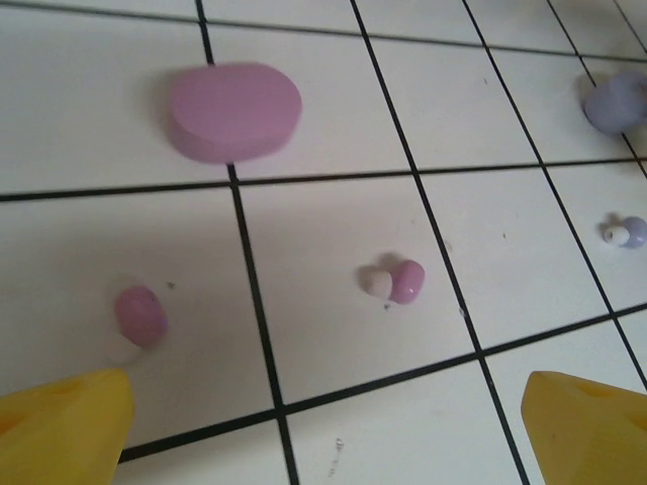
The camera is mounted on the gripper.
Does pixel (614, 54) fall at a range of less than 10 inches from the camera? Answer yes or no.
no
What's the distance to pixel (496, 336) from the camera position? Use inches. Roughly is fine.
8 inches
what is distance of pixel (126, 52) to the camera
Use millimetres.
192 millimetres
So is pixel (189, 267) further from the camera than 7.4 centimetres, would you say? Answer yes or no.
yes
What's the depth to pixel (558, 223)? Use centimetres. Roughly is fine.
24 centimetres
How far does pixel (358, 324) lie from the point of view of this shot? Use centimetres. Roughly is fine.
18 centimetres
